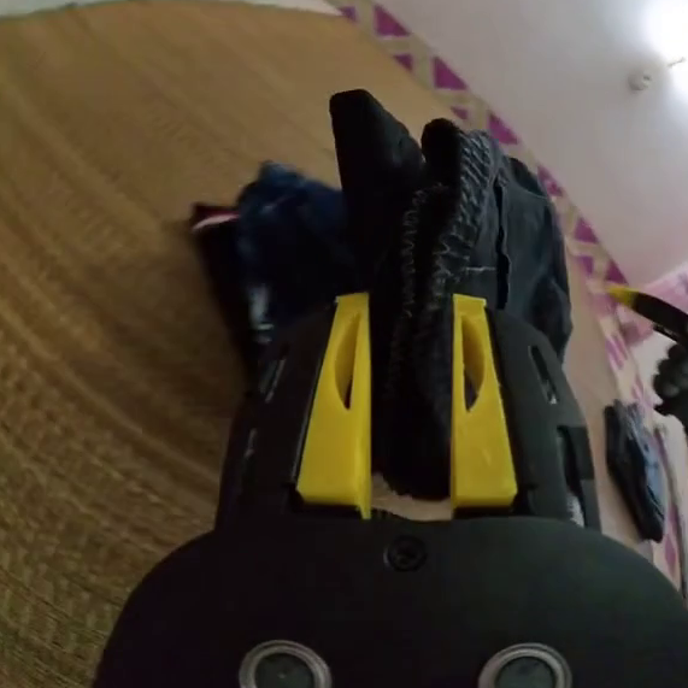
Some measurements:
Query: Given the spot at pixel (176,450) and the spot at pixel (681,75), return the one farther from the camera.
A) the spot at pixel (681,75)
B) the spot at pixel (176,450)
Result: A
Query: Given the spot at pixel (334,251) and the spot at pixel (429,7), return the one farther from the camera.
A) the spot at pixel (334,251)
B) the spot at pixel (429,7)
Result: B
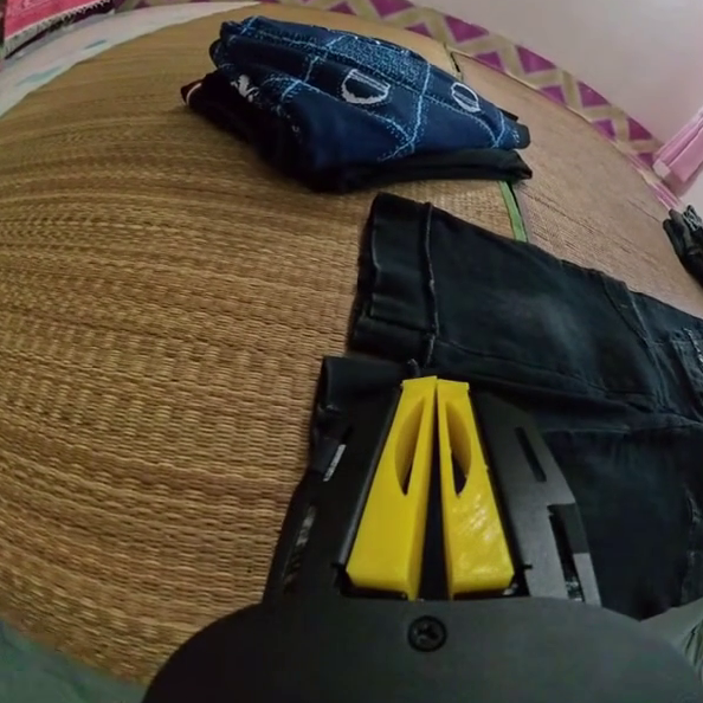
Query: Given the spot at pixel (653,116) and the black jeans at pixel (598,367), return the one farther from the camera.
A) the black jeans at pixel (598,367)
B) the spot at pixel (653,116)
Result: B
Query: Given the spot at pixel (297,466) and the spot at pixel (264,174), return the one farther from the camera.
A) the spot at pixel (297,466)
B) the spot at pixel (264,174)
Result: B
